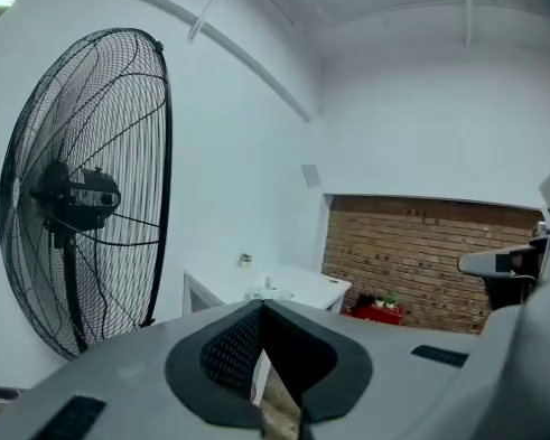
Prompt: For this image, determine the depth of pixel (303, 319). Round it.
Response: approx. 0.08 meters

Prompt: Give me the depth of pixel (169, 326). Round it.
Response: approx. 0.07 meters

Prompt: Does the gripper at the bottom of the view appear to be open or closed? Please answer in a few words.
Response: It appears open.

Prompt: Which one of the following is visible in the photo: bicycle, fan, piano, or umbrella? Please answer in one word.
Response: Fan

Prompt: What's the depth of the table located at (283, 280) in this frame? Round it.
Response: approx. 0.87 meters

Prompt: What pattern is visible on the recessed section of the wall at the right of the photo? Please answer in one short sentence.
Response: It shows horizontal rows of brownish bricks.

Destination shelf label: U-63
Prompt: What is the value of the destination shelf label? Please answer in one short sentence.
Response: The destination shelf label is U-63.

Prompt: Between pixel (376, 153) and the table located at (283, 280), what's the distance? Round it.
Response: approx. 1.21 meters

